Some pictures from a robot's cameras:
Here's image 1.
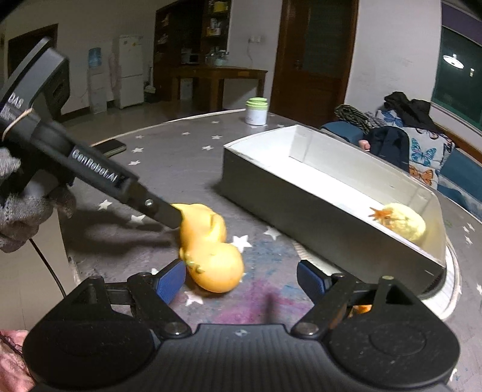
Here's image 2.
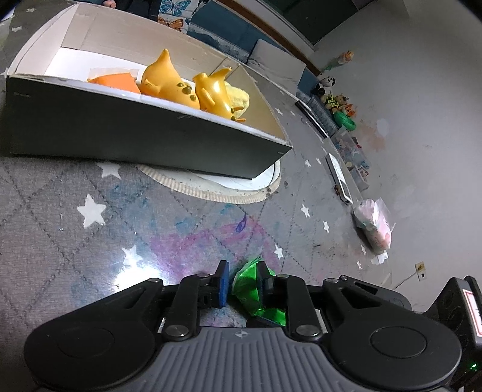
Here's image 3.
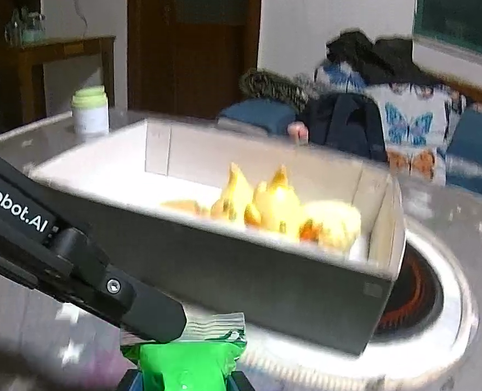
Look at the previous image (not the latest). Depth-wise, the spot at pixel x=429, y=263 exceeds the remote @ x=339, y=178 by 1.0 metres.
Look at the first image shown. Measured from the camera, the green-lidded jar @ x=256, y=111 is 0.6 metres away.
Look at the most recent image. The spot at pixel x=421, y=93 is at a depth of 1.6 metres.
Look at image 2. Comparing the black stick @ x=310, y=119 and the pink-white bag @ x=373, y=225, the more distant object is the black stick.
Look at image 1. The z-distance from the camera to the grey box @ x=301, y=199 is 0.2 metres.
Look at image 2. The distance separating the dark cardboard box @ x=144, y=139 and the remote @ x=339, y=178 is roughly 0.5 metres.
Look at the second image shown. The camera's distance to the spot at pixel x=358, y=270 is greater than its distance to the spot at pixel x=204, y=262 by 0.2 metres.
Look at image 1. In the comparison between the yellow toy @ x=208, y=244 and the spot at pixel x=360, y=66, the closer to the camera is the yellow toy @ x=208, y=244.
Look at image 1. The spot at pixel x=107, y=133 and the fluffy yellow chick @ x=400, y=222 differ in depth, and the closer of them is the fluffy yellow chick @ x=400, y=222.
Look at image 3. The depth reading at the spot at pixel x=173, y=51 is 2.6 metres.
